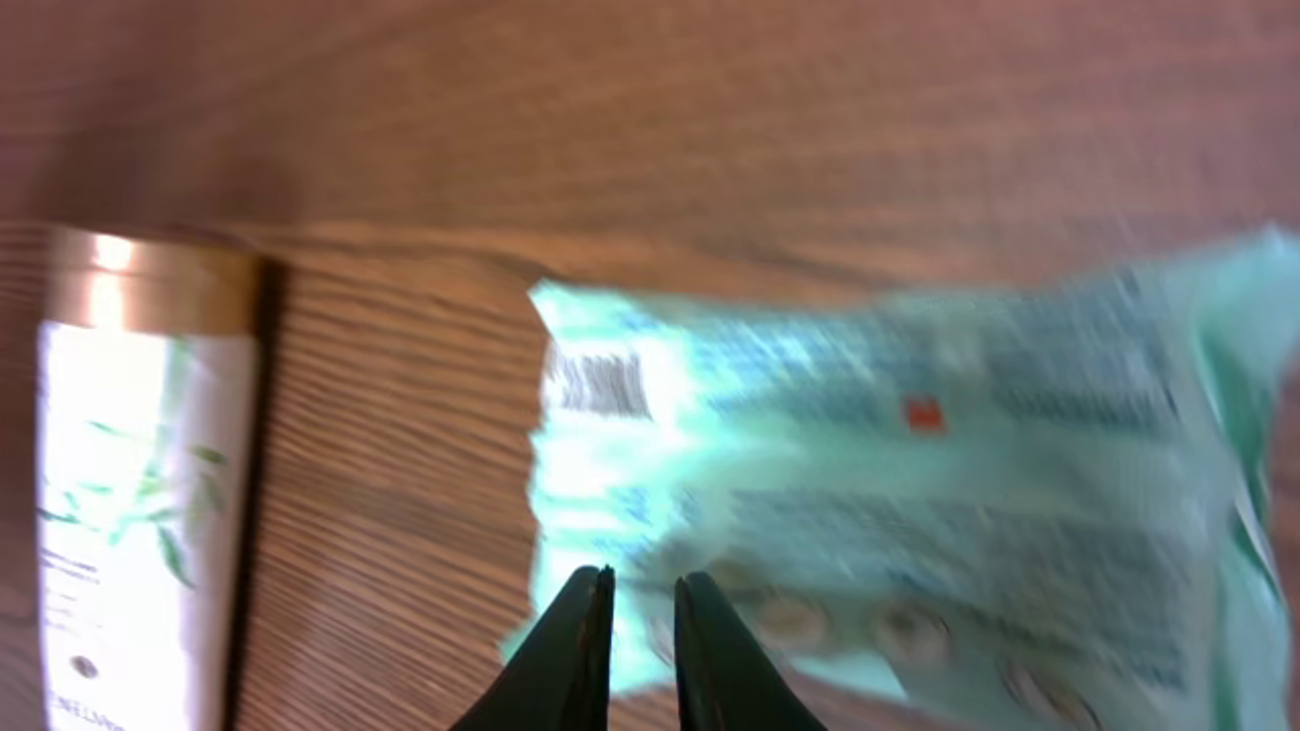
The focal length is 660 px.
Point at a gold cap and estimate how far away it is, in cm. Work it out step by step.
Position in the image: (169, 285)
Endpoints: (149, 332), (156, 237)
Apparent size = √((156 - 149)² + (332 - 237)²) = 95 px
True size ≈ 2.5 cm
Depth = focal length × true size / apparent size = 660 × 2.5 / 95 = 17.4 cm
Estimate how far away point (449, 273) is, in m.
0.17
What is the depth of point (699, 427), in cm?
13.8
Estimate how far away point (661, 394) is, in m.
0.14
